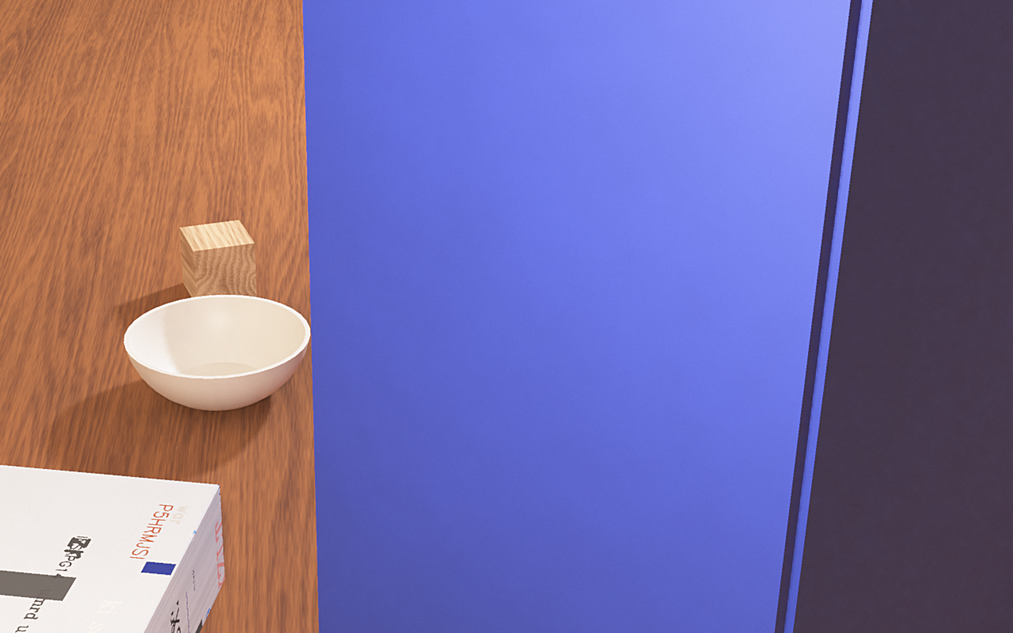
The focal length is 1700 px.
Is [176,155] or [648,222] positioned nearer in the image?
[648,222]

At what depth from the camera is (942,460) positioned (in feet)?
2.342

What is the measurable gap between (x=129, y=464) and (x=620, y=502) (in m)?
0.491

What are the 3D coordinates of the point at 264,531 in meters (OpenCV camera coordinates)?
(-0.140, 0.125, 0.988)

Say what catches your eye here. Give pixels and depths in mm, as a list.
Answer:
- bowl (218,350): 1166 mm

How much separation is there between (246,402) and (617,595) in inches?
19.05

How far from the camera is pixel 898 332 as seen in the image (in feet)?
2.051

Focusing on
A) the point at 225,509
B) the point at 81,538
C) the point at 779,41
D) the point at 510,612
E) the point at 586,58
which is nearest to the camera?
the point at 779,41

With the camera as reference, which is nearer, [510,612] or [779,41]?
[779,41]

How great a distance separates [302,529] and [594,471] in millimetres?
382

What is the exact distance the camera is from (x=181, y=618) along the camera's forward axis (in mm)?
862

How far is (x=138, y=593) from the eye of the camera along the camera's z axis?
825 mm

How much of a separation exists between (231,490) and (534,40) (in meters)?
0.509

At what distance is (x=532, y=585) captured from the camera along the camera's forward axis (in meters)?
0.689

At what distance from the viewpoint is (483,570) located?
2.309 ft

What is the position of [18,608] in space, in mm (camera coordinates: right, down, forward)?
(-233, 140, 811)

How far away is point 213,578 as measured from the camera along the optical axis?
0.918 meters

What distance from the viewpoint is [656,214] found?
58.7 cm
